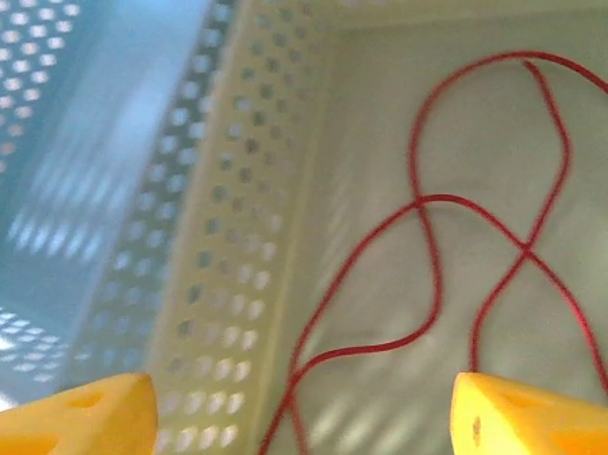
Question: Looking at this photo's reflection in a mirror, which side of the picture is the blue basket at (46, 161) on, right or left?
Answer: right

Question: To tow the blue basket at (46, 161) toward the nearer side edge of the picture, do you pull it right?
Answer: no

